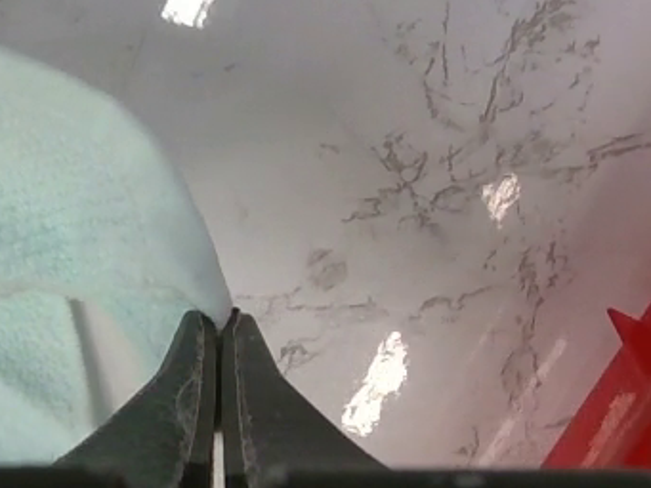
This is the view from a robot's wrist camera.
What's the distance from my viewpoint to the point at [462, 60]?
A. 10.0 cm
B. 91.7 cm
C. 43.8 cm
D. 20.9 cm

D.

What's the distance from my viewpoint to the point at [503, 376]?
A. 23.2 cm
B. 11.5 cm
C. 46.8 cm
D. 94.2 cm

A.

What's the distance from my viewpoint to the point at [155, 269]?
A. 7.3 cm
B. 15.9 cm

B.

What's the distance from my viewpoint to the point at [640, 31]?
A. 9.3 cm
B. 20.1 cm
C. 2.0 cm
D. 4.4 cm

B.

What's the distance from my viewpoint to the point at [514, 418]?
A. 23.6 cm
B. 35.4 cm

A.

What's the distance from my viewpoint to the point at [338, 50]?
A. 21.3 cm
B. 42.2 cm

A.

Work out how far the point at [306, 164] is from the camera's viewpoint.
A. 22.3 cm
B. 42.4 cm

A.

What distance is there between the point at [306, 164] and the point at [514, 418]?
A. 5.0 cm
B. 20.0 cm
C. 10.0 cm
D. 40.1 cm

C.

